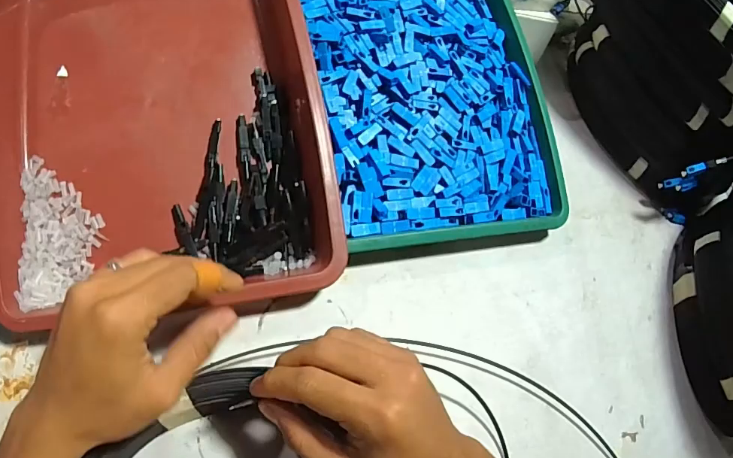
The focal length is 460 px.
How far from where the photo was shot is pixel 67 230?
0.310 meters

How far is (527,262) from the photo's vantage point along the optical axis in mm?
413

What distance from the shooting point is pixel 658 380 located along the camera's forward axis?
38.0 cm

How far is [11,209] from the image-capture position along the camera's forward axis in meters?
0.280

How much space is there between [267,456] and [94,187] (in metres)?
0.249

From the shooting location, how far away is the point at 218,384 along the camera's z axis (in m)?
0.265

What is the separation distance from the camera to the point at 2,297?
25.2cm

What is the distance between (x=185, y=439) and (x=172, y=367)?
0.105m

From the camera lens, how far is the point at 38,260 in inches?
11.50

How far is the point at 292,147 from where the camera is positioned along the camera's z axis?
1.198 ft

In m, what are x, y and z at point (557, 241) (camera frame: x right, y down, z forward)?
(0.192, 0.006, 0.435)

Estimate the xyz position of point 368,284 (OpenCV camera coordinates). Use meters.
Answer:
(0.002, 0.044, 0.371)

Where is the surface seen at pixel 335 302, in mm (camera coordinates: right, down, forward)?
(-24, 57, 356)

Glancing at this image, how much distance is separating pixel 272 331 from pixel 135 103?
0.219m

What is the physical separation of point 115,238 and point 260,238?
0.117 metres

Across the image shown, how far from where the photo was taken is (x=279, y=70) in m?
0.373
